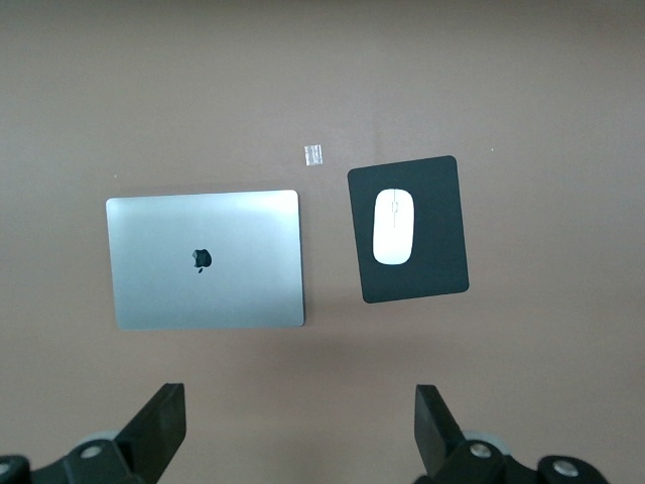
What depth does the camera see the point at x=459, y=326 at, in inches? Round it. Roughly 24 in from the viewpoint.
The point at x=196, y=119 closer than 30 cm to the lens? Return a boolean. False
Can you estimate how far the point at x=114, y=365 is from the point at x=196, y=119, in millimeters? Roughly 423 mm in a straight line.
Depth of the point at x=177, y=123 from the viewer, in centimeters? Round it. That's 60 cm.
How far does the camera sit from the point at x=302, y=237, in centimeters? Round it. It's roughly 60 cm from the lens.
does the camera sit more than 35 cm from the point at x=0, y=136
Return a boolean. True
